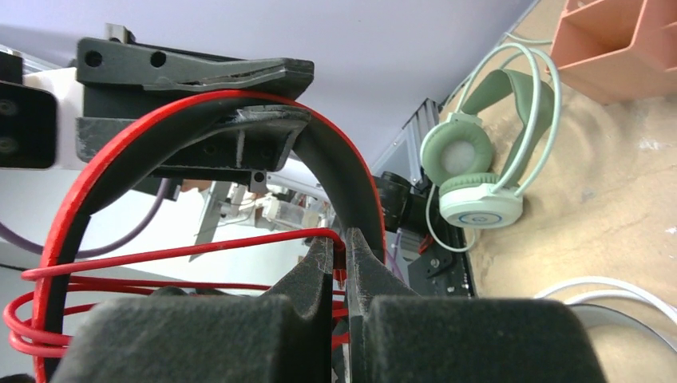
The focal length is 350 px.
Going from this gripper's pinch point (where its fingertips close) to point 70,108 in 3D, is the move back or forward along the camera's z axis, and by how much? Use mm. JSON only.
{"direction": "forward", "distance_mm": 33}

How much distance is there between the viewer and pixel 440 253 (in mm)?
550

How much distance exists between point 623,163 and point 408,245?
34.9 cm

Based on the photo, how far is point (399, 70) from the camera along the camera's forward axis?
0.701 metres

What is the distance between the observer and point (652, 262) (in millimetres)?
298

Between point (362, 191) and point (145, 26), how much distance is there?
26.33 inches

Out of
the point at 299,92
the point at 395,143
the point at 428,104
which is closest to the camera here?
the point at 299,92

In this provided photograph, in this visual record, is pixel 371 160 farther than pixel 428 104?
Yes

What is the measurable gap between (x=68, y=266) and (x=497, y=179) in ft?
1.305

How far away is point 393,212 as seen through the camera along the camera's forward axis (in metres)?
0.532

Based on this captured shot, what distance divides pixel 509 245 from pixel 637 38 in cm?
25.4

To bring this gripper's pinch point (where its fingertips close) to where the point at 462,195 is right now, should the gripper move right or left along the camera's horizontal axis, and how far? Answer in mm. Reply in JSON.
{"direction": "right", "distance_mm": 141}

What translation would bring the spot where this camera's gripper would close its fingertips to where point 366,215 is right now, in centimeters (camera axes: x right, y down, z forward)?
(1.3, -0.5, 4.6)

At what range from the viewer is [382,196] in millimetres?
530

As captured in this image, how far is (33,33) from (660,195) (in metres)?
0.997

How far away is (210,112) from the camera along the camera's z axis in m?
0.135

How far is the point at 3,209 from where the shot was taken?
184.5 centimetres

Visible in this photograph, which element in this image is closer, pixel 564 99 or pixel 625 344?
pixel 625 344

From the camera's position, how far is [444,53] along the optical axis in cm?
66.6

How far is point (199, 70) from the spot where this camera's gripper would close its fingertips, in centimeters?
9.5

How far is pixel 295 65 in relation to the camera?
0.129 meters

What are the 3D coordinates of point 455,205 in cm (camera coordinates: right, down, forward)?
(13.3, 1.0, 41.6)

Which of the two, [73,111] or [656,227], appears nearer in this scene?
[73,111]

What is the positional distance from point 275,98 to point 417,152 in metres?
0.609

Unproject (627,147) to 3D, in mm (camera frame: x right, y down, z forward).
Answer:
(285, -50, 345)

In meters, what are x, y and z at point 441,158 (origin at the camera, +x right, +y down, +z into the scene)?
(0.139, -0.056, 0.502)

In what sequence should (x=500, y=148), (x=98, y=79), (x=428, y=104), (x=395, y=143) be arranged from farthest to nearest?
(x=395, y=143)
(x=428, y=104)
(x=500, y=148)
(x=98, y=79)
